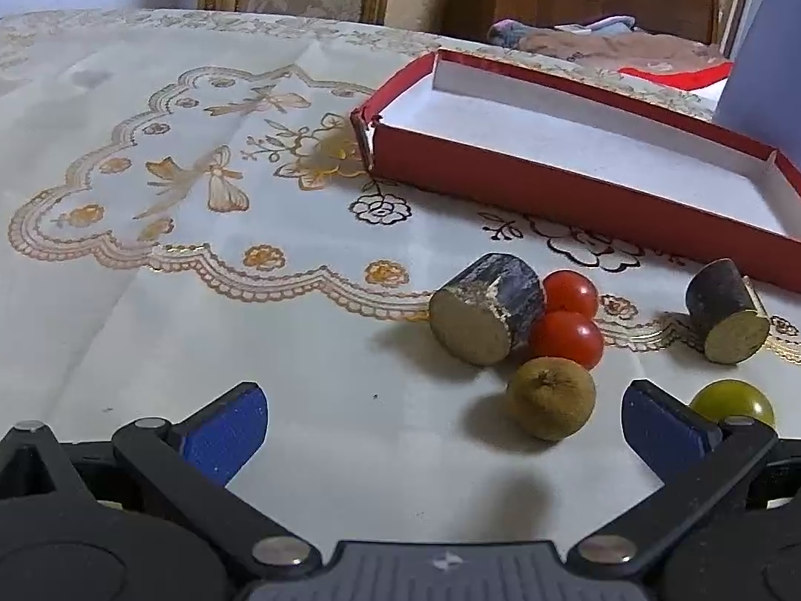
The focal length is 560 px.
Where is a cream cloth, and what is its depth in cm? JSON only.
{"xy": [80, 176], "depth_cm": 25.5}
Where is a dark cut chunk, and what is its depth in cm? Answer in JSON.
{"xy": [483, 310], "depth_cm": 18.8}
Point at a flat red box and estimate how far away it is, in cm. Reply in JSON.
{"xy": [607, 205], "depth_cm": 28.9}
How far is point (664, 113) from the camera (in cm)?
44.3
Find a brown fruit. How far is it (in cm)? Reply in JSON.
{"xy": [552, 399], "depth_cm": 17.0}
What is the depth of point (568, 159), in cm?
38.6
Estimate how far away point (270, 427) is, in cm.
16.2
